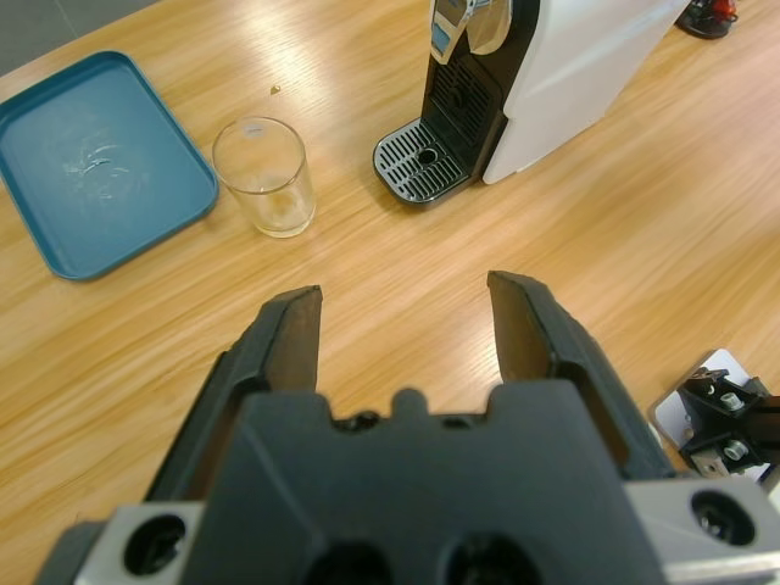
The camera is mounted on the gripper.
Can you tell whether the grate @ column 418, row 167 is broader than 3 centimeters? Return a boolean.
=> True
